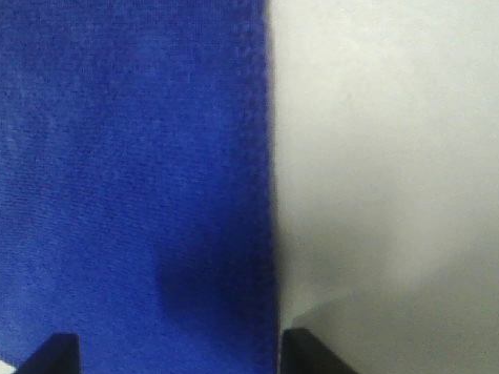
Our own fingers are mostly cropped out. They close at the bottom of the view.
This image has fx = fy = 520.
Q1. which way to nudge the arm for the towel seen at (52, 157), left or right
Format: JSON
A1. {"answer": "left"}

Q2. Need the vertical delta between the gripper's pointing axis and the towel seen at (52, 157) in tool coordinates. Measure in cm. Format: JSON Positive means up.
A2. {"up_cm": 4.5}

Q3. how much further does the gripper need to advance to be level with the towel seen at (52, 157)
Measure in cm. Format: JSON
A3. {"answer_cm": 2.1}

